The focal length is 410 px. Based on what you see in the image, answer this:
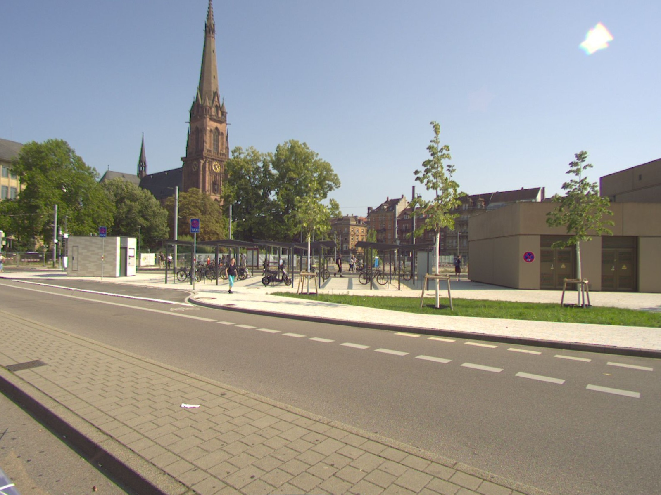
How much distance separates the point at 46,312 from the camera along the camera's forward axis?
10093 mm

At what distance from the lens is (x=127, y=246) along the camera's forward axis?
29272 millimetres

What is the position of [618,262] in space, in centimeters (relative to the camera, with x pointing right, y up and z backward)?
(1485, -74, -2260)

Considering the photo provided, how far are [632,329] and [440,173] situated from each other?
6230mm

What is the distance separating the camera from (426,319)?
34.7ft

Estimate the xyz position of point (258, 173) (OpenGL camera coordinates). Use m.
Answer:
(-13.22, 13.22, -74.97)

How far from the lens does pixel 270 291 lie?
21.2m

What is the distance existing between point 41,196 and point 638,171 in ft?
245

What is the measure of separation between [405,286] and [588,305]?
1067cm

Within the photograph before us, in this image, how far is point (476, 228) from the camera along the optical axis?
2993cm

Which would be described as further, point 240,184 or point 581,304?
point 240,184

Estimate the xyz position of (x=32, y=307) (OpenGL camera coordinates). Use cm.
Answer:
(-852, -166, -1118)

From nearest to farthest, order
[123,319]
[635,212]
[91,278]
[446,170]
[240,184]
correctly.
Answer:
[123,319] < [446,170] < [635,212] < [91,278] < [240,184]

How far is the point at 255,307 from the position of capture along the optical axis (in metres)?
11.9

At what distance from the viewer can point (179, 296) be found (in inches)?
613

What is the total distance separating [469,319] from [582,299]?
35.9 feet

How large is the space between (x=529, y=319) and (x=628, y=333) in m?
2.49

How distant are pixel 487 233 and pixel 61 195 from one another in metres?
66.7

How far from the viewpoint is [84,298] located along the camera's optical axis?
578 inches

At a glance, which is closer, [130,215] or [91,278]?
[91,278]

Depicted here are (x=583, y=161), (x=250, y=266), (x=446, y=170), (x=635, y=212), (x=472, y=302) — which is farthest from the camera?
(x=250, y=266)

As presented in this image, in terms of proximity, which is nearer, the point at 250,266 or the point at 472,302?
the point at 472,302

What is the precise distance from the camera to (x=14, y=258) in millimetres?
62421
